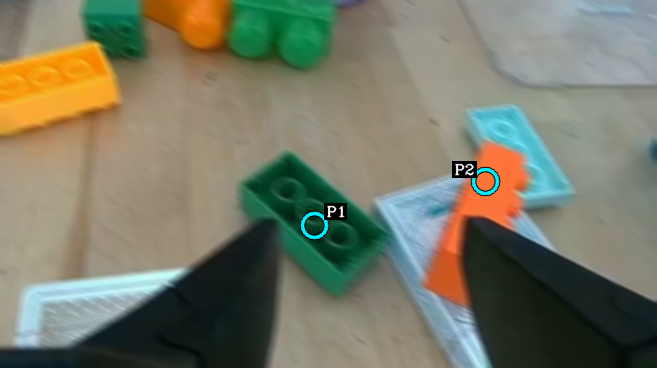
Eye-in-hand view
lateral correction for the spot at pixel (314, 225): Left.
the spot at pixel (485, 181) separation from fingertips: 5.0 inches.
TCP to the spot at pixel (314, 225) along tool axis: 4.3 inches.
